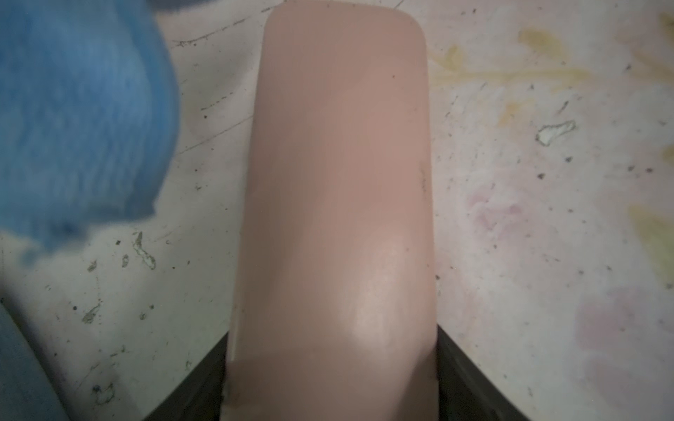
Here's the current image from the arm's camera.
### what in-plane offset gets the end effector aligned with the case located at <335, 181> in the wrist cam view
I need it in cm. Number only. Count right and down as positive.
[0, -6]

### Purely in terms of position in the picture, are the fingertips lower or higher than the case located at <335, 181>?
lower

